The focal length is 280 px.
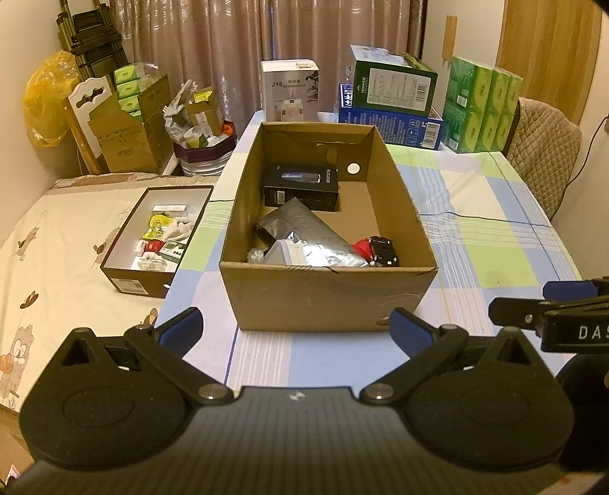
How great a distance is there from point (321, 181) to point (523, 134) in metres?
0.797

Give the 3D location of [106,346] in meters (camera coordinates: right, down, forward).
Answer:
(-0.066, 0.036, 0.076)

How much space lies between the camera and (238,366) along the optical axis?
310 millimetres

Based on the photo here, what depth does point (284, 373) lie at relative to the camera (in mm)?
306

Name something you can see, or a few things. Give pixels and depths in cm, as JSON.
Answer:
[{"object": "open cardboard box", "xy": [327, 297], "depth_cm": 28.0}, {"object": "black product box", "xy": [300, 187], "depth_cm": 47.5}, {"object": "black toy car", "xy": [385, 251], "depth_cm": 37.9}, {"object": "silver foil pouch", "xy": [308, 236], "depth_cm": 37.0}, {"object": "white carton", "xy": [290, 89], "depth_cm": 61.3}]

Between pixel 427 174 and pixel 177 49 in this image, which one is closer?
pixel 427 174

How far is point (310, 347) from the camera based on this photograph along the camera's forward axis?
32.8 centimetres

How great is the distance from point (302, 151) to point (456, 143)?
0.463 meters

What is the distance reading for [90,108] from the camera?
99.9cm

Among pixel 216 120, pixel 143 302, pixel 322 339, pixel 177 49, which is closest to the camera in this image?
pixel 322 339

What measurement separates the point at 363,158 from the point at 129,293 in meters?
0.673

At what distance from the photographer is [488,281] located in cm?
39.0

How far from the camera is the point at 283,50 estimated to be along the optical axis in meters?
1.339

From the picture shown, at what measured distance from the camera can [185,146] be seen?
3.694ft

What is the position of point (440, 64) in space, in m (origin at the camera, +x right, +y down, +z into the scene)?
(0.667, -0.820, 1.006)

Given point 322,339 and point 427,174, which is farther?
point 427,174

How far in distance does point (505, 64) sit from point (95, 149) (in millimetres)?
1700

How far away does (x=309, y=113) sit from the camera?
67.3cm
